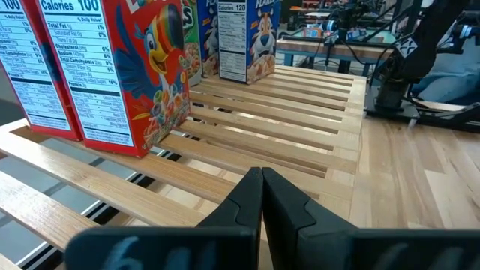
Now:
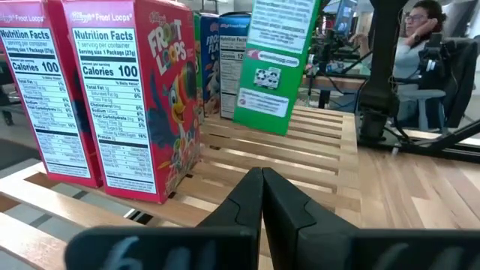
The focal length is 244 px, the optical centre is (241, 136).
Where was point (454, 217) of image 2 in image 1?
[470, 193]
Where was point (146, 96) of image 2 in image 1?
[112, 35]
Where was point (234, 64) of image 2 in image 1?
[233, 18]
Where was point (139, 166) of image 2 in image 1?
[113, 117]
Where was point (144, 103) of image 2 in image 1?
[110, 44]
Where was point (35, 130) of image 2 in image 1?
[10, 79]
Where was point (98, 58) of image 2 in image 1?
out of view
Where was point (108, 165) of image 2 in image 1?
[83, 115]
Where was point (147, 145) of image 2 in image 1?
[119, 93]
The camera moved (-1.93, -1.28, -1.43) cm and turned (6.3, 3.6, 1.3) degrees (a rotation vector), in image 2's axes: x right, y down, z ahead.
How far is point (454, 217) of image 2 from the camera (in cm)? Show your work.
In image 1: (470, 193)
Lens distortion: small
With the camera's turn undone = (470, 193) rotated by (-6.3, -3.6, -1.3) degrees = (450, 213)
Disparity in x = 450 - 454 = -4 px, too small to triangulate
Depth ≈ 40.0 cm
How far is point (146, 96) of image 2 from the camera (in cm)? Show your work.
In image 1: (112, 35)
Lens distortion: small
With the camera's turn undone = (112, 35) rotated by (-6.3, -3.6, -1.3) degrees = (95, 65)
Disparity in x = 95 - 146 = -51 px
Pixels from centre = 95 - 241 = -146 px
Depth = (focal length · move right - pixels from centre · move ahead) / disparity = (244 · (-1.93) - (-146) · (-1.43)) / (-51) = (-470.92 - 208.78) / (-51) = -679.7 / (-51) = 13.3 cm
